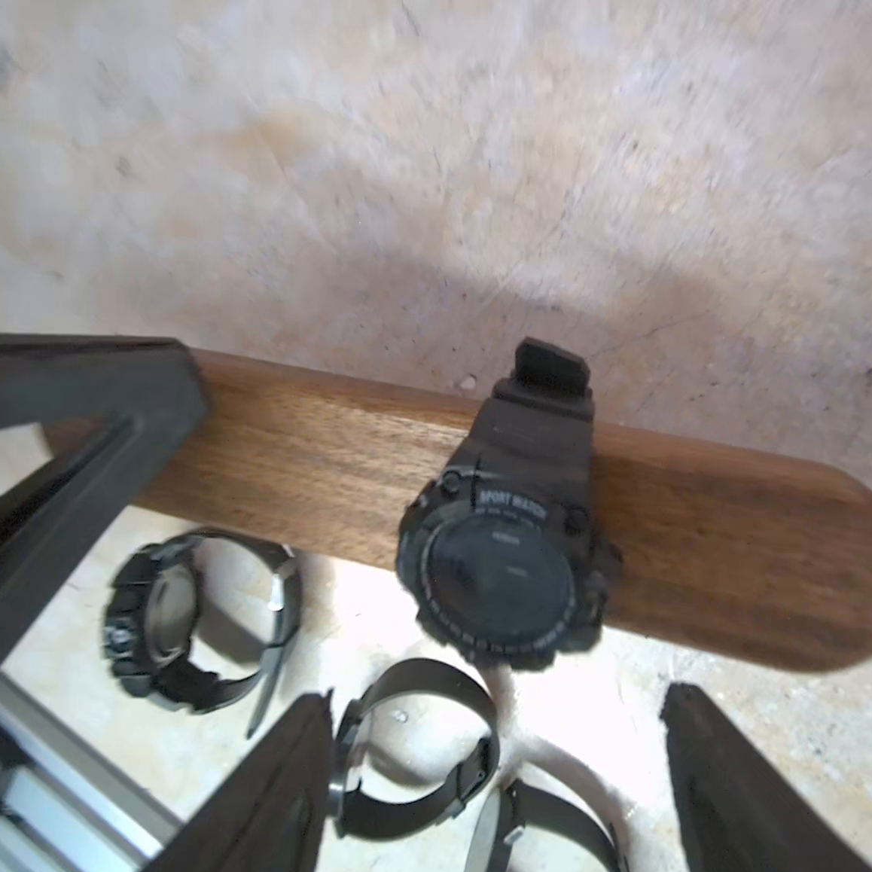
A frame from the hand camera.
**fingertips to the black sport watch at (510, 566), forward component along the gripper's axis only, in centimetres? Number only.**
3

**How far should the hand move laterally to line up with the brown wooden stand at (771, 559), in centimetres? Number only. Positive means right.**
7

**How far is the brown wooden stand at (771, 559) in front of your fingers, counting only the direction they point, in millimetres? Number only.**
35

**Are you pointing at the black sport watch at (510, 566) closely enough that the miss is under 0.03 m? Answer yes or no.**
Yes.

